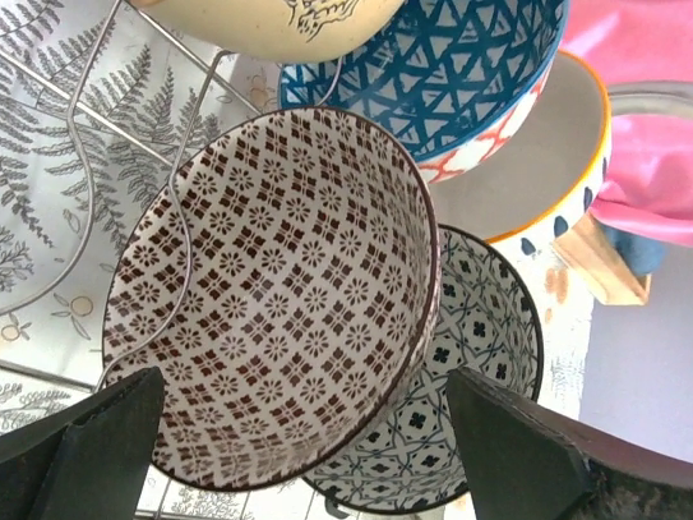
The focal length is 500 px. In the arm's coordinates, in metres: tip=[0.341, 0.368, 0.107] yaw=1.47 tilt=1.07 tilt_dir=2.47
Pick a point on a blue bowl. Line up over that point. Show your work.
Blue bowl: pixel (451, 64)
Going straight down, the gripper lands at: (150, 348)
Error right in the image ≈ 0.114 m
Error up in the image ≈ 0.132 m
Image right, in the arm's axes = (cos(yaw), sin(yaw)) = (cos(1.47), sin(1.47)) = (0.101, 0.995)
Image up, in the arm's axes = (-sin(yaw), cos(yaw)) = (-0.995, 0.101)
Move = error right * image right + error up * image up = 0.114 * (0.101, 0.995) + 0.132 * (-0.995, 0.101) = (-0.120, 0.127) m
Goal = tip + move = (0.341, 0.368) + (-0.120, 0.127) = (0.221, 0.495) m
Length of the move = sqrt((-0.120)^2 + 0.127^2) = 0.175 m
Already lined up (within 0.02 m)? 0.175 >= 0.02, so no
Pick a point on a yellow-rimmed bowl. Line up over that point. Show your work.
Yellow-rimmed bowl: pixel (530, 192)
Going straight down, the gripper lands at: (150, 348)
Error right in the image ≈ 0.117 m
Error up in the image ≈ 0.067 m
Image right, in the arm's axes = (cos(yaw), sin(yaw)) = (cos(1.47), sin(1.47)) = (0.101, 0.995)
Image up, in the arm's axes = (-sin(yaw), cos(yaw)) = (-0.995, 0.101)
Move = error right * image right + error up * image up = 0.117 * (0.101, 0.995) + 0.067 * (-0.995, 0.101) = (-0.055, 0.123) m
Goal = tip + move = (0.341, 0.368) + (-0.055, 0.123) = (0.286, 0.491) m
Length of the move = sqrt((-0.055)^2 + 0.123^2) = 0.135 m
Already lined up (within 0.02 m)? 0.135 >= 0.02, so no
